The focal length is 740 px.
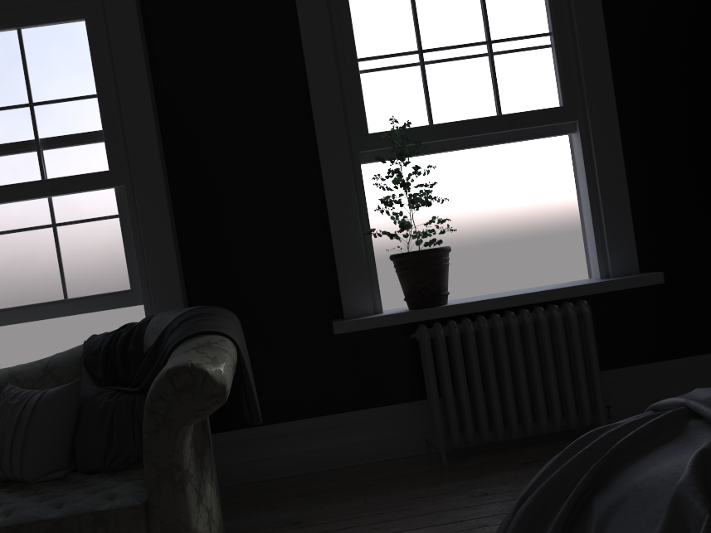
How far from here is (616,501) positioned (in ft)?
5.72

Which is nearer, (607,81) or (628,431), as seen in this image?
(628,431)

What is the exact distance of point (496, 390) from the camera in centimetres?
421

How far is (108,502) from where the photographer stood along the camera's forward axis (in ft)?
9.60

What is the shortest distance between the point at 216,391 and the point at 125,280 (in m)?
1.87

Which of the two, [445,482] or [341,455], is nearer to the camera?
[445,482]

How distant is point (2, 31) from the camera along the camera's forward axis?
441cm

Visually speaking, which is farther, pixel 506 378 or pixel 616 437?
pixel 506 378

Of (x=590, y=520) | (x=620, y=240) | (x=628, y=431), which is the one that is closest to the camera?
(x=590, y=520)

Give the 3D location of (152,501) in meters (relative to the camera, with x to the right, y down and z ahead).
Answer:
(-0.79, 0.92, 2.86)

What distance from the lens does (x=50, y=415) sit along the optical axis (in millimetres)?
3433

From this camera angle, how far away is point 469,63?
4.53m

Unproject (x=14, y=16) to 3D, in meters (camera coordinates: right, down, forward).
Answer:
(-2.00, -1.46, 4.39)

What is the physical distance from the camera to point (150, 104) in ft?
14.4

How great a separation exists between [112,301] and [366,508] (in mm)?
1983

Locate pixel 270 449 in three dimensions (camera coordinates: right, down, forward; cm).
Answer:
(-53, 113, 452)

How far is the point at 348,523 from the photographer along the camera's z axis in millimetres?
3499

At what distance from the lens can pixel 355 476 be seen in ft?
14.0

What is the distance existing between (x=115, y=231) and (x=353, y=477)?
2.05 meters

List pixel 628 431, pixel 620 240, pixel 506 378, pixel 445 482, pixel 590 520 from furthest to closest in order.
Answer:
1. pixel 620 240
2. pixel 506 378
3. pixel 445 482
4. pixel 628 431
5. pixel 590 520

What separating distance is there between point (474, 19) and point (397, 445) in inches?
105

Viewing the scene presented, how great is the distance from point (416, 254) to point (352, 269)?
43 cm

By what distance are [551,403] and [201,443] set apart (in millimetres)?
2168
